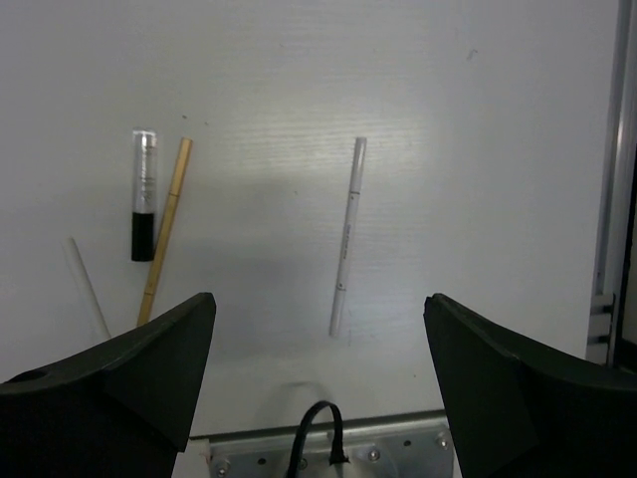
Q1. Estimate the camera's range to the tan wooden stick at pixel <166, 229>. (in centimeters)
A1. 27.2

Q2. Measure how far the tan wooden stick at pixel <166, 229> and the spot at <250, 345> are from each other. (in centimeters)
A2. 10.5

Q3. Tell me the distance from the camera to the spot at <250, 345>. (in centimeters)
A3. 29.8

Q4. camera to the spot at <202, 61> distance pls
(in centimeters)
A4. 25.8

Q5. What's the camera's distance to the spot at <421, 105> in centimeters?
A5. 28.4

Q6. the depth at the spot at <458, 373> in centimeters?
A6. 11.3

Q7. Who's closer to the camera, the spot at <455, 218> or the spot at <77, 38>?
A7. spot at <77, 38>

